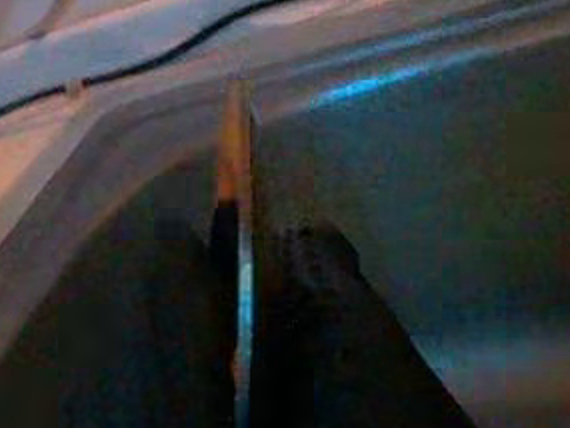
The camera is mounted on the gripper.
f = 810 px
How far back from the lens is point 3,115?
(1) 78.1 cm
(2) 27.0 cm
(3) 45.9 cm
3
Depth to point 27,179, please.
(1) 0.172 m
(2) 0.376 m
2
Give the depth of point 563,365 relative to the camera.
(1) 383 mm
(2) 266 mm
1
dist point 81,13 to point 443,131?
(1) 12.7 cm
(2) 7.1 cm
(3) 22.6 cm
3
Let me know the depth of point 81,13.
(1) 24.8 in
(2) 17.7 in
2
